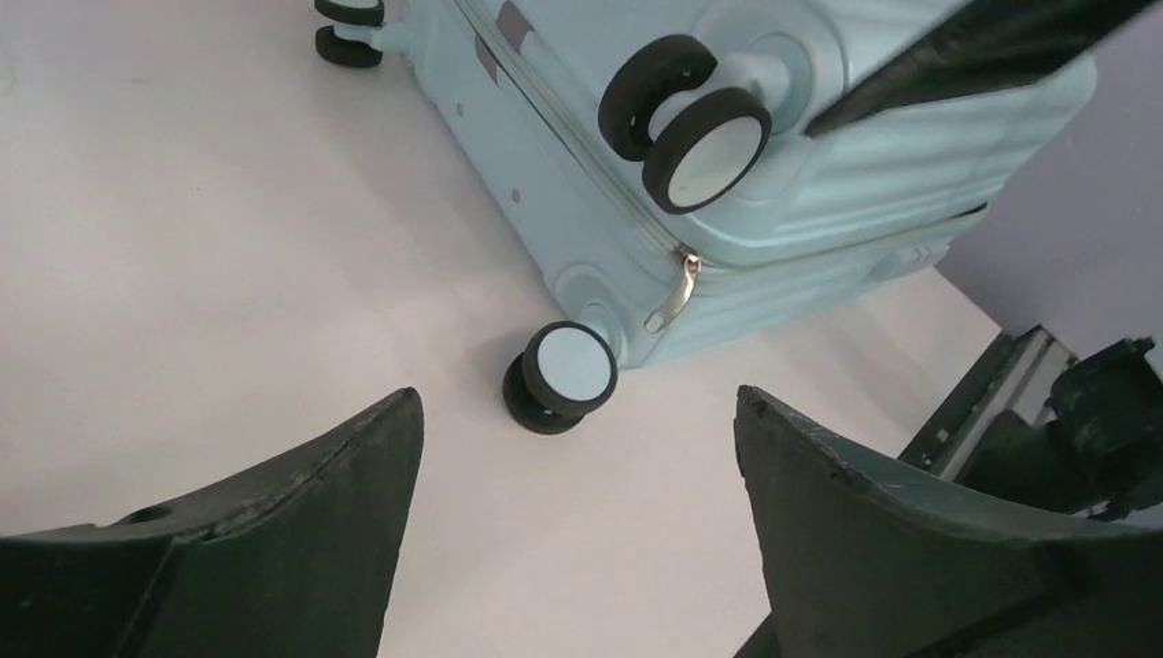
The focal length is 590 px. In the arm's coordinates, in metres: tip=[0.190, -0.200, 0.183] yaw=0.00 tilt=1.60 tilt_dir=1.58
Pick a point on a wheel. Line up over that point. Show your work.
Wheel: at (560, 379)
Where the gripper would land: (446, 605)
Offset right in the picture ~ 0.037 m
Offset up in the picture ~ 0.107 m
Picture right, in the arm's axes = (cos(yaw), sin(yaw)) = (cos(0.00), sin(0.00)) = (1.000, 0.000)
Picture up, in the arm's axes = (-sin(yaw), cos(yaw)) = (0.000, 1.000)
Move = offset right * picture right + offset up * picture up = 0.037 * (1.000, 0.000) + 0.107 * (0.000, 1.000) = (0.037, 0.107) m
Goal = tip + move = (0.190, -0.200) + (0.037, 0.107) = (0.227, -0.093) m
Distance to move = sqrt(0.037**2 + 0.107**2) = 0.113 m
Lined up to begin with (within 0.02 m)? 0.113 >= 0.02, so no
